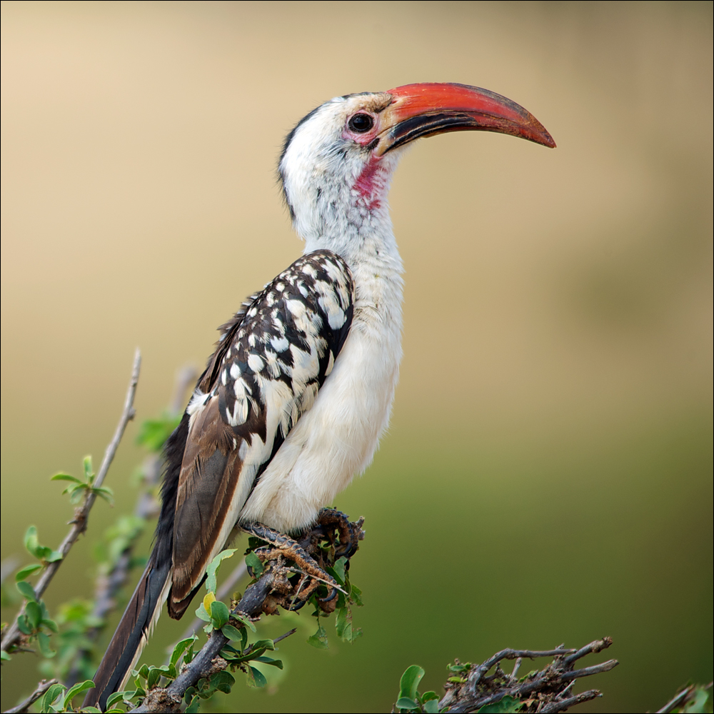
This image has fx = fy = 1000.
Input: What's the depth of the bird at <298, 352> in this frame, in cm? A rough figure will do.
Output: about 49 cm
